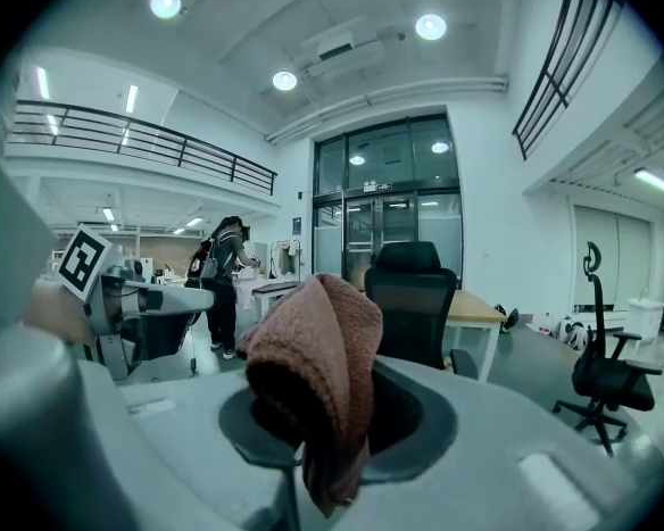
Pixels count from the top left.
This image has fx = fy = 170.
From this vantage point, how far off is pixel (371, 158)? 3.56 m.
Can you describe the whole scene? A wide-angle view looks across a high-ceilinged white room with tall glass doors and upper levels edged by dark railings. A crumpled brown cloth is in the foreground over dark and pale grey parts, with a black-and-white square marker off to the left. Farther back there are black office chairs, tables and a person in dark clothes wearing a backpack.
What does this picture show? It shows a brown cloth held up close to the camera in a large, bright indoor workspace with office chairs, tables and a person standing in the background.
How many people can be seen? One person
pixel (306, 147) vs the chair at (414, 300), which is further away Pixel (306, 147).
